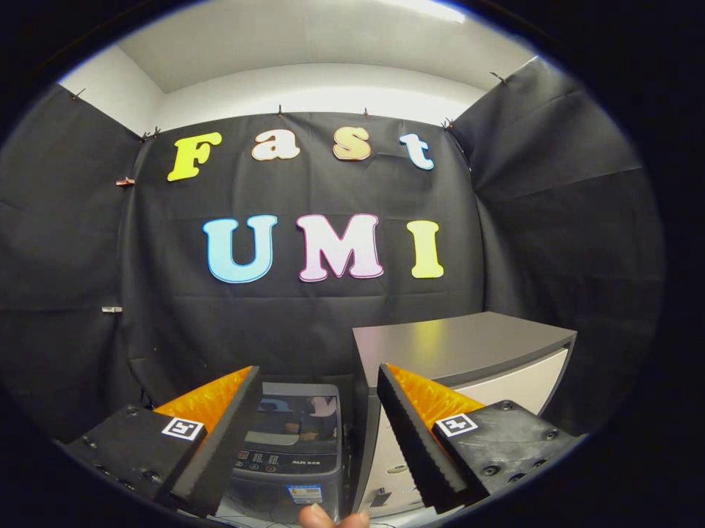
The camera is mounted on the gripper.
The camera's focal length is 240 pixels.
**Which one is closer to the lens, the lid near (292, 417) or the washing machine near (287, 446), in this image?
[A] the washing machine
[B] the lid**
A

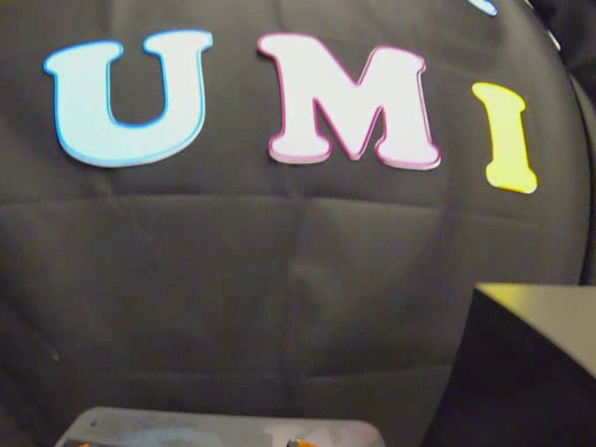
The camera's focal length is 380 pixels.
**Which one is closer to the lens, the spot at pixel (427, 343) or the spot at pixel (167, 378), in this image?
[A] the spot at pixel (167, 378)
[B] the spot at pixel (427, 343)**
A

